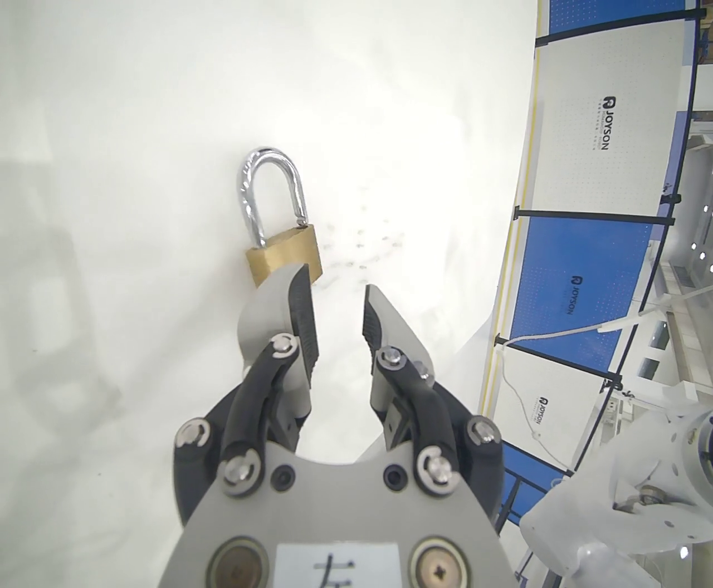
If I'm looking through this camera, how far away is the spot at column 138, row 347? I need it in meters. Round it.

0.12 meters

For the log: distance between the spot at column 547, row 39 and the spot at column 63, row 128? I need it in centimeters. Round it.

334 centimeters

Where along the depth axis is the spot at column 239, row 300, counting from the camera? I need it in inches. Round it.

6 inches

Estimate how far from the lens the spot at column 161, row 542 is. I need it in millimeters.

155 millimeters

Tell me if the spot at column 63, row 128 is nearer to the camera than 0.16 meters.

yes

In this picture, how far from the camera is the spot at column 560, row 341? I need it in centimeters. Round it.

273 centimeters

